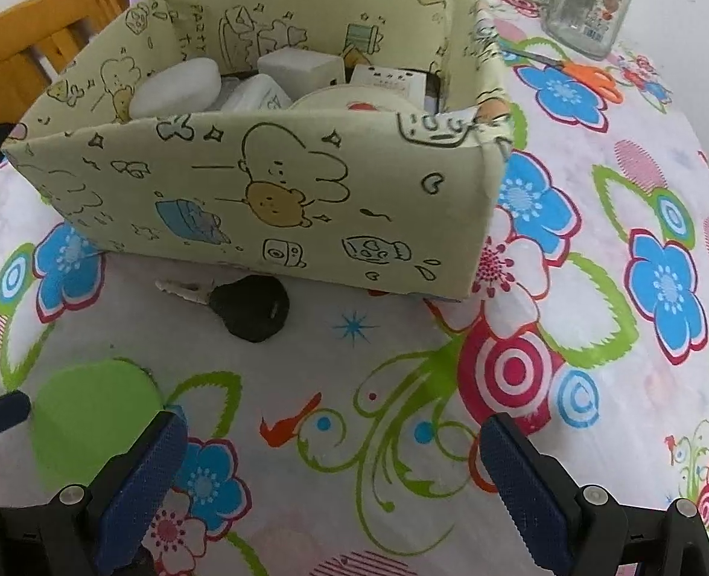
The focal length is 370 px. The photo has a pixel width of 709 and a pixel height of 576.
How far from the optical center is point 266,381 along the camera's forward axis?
152mm

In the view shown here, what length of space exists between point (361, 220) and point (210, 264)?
9.9cm

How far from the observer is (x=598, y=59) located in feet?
0.86

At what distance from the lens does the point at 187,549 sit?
0.12 metres

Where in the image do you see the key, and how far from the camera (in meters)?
[250, 307], 0.162 meters

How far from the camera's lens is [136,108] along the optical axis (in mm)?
157

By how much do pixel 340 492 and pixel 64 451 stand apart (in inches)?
5.56

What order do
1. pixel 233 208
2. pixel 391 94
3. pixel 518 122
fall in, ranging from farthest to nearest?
pixel 518 122, pixel 391 94, pixel 233 208

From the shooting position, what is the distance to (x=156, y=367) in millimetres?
155

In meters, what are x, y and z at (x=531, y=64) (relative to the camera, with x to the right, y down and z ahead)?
(0.153, -0.192, 0.249)

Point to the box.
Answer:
(274,200)

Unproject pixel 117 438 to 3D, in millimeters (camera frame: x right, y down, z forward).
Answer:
(-109, 68, 136)

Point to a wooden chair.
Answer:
(10, 68)

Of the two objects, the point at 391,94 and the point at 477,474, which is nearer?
the point at 477,474

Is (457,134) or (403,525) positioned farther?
(403,525)

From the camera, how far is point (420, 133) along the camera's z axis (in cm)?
7.8

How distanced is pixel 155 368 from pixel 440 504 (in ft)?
0.47

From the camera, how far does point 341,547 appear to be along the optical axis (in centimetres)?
12.3

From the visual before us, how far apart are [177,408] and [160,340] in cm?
3.5

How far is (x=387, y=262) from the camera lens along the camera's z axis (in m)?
0.13
